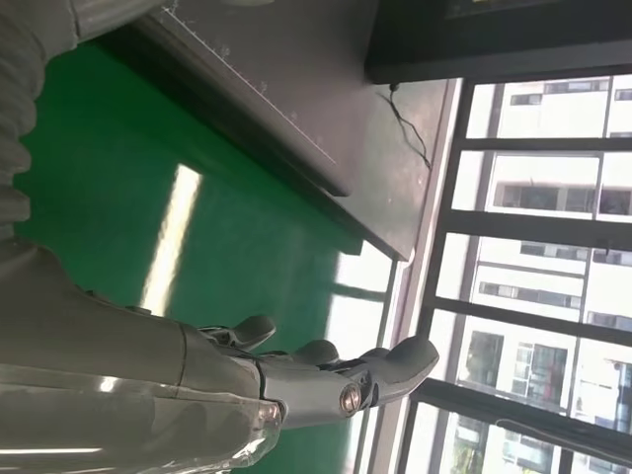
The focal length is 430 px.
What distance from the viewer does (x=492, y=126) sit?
355.9 cm

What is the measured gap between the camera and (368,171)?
64.1cm

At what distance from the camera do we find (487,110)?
360.0cm

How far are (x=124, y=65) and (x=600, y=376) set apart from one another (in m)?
3.186

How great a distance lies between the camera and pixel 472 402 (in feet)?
9.426

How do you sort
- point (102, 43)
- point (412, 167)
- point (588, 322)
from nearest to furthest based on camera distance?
point (102, 43) < point (412, 167) < point (588, 322)

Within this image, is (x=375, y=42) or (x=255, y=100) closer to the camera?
(x=255, y=100)

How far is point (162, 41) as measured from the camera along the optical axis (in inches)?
11.50

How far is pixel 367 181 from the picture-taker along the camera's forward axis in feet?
2.120

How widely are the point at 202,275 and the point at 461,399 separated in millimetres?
2919

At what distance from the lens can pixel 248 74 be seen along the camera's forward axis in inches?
14.05

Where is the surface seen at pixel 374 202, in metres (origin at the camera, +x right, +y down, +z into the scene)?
(0.093, -0.054, 0.673)

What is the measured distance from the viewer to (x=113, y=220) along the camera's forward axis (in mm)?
365

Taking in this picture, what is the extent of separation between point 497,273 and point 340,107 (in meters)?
2.995

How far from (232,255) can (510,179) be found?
3.299 metres

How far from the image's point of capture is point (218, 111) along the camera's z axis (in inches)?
15.11

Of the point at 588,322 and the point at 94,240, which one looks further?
the point at 588,322

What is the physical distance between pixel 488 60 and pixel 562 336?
291.0 cm

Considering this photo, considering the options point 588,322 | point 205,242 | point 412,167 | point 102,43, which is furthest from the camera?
point 588,322

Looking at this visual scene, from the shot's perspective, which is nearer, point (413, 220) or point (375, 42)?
point (375, 42)

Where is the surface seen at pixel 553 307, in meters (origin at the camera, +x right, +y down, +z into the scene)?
(1.640, 0.488, 2.893)

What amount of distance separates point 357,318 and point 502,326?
2631mm

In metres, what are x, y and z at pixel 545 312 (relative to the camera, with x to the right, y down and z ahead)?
(1.595, 0.525, 2.910)
